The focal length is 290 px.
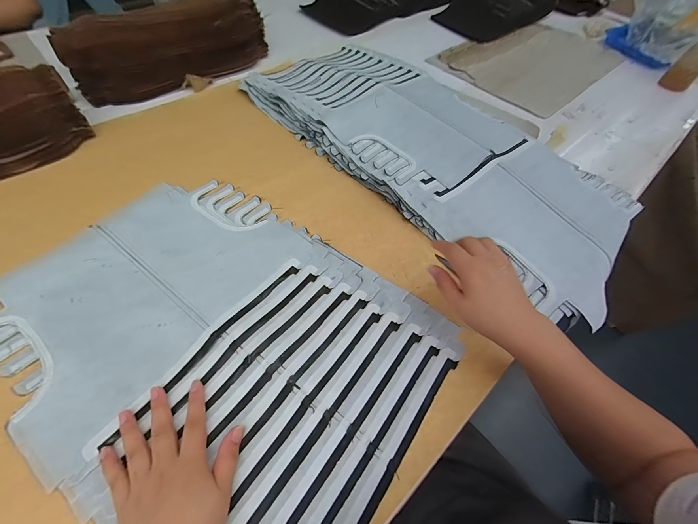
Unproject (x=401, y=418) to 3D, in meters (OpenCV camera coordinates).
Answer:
(0.058, 0.171, 0.320)

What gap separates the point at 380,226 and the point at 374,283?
0.114m

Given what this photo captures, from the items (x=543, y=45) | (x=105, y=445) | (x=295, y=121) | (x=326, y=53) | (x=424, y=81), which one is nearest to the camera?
(x=105, y=445)

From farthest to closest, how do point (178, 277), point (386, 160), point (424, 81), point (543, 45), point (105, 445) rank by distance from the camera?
point (543, 45) → point (424, 81) → point (386, 160) → point (178, 277) → point (105, 445)

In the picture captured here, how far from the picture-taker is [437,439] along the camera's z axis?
0.314 meters

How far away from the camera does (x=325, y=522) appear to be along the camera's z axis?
27.5cm

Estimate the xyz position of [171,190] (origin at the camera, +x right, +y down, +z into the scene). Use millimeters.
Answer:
(-294, -118, 485)

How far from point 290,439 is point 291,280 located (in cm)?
18.8

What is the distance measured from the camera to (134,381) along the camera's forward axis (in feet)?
1.054

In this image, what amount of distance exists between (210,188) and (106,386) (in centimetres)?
31.8

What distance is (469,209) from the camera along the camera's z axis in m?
0.475

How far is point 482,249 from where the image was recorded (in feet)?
1.100

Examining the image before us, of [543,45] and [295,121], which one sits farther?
[543,45]

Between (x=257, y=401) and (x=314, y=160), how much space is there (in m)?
0.416

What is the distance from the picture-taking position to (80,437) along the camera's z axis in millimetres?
290

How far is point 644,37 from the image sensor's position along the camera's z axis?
34.58 inches

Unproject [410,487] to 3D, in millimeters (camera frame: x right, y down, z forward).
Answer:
(60, 221, 288)

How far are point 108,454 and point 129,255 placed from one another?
0.245 metres

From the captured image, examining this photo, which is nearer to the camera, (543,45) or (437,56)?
(437,56)

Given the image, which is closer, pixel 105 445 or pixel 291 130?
pixel 105 445

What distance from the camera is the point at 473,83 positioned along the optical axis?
76.5 centimetres

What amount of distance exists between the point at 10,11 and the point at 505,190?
1231mm

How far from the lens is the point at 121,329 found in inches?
13.84
